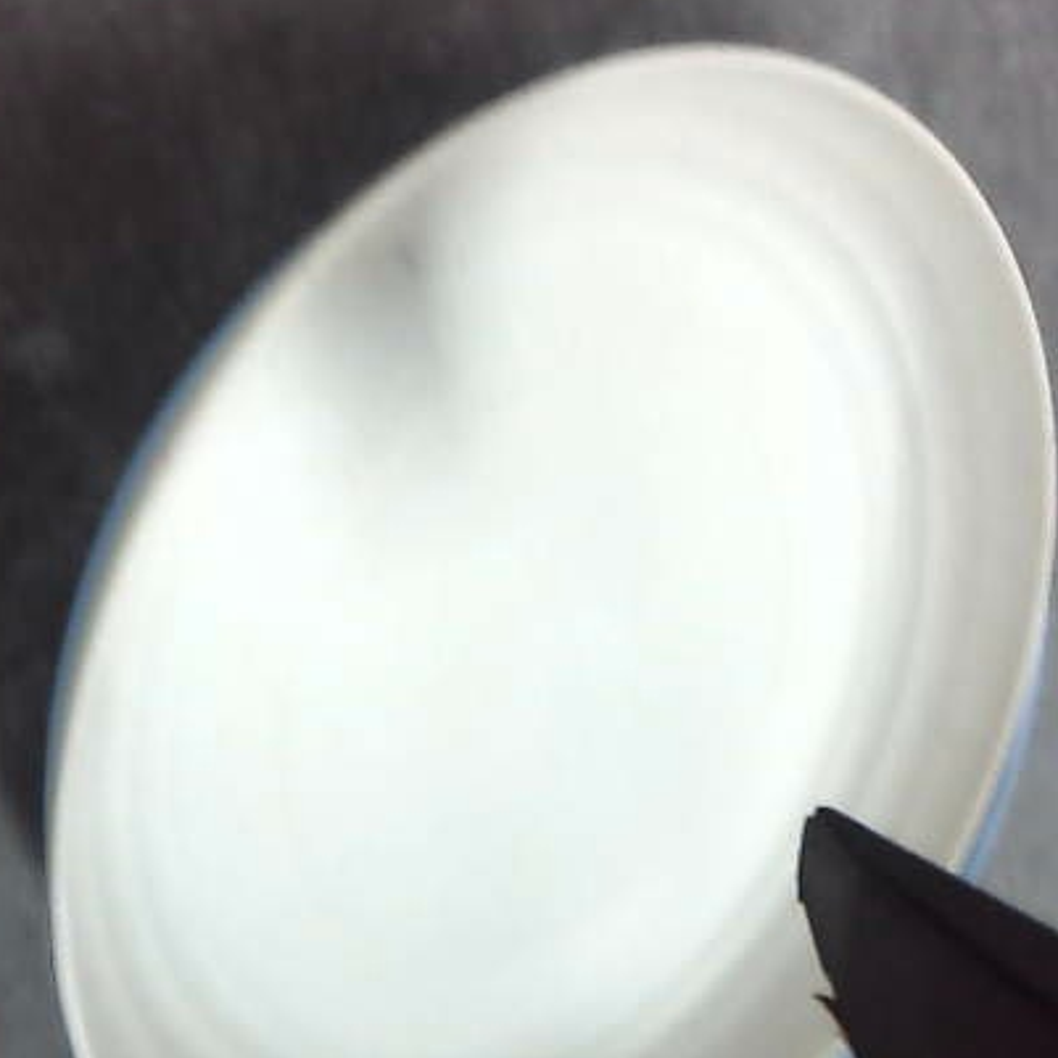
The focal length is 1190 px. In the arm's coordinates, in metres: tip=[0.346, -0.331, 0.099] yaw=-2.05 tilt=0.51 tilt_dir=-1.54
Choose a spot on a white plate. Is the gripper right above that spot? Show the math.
White plate: pixel (558, 642)
Spot straight below the gripper: (193, 720)
Gap right in the picture ~ 0.067 m
Gap up in the picture ~ 0.005 m
Picture right, in the arm's axes = (cos(yaw), sin(yaw)) = (cos(-2.05), sin(-2.05)) = (-0.461, -0.887)
Picture up, in the arm's axes = (-sin(yaw), cos(yaw)) = (0.887, -0.461)
Move = gap right * picture right + gap up * picture up = 0.067 * (-0.461, -0.887) + 0.005 * (0.887, -0.461) = (-0.026, -0.062) m
Target = tip + move = (0.346, -0.331) + (-0.026, -0.062) = (0.320, -0.393) m
Length of the move = sqrt((-0.026)**2 + (-0.062)**2) = 0.067 m
Lined up (within 0.02 m)? 0.067 >= 0.02, so no
